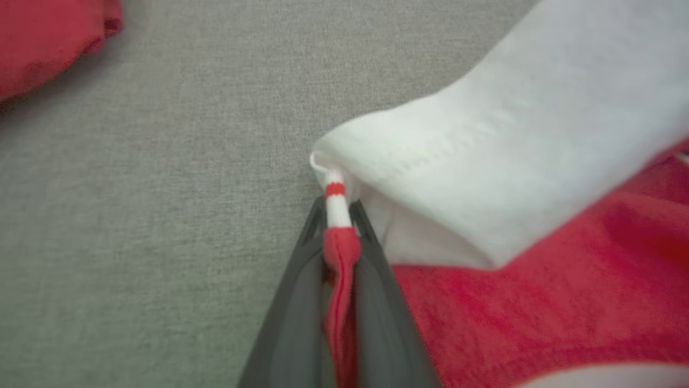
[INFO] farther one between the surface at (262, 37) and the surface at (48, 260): surface at (262, 37)
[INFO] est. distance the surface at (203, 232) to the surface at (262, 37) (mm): 108
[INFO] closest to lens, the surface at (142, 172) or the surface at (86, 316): surface at (86, 316)
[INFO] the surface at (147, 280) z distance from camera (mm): 88
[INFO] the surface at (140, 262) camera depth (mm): 91
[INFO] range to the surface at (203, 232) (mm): 95
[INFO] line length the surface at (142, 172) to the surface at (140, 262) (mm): 37
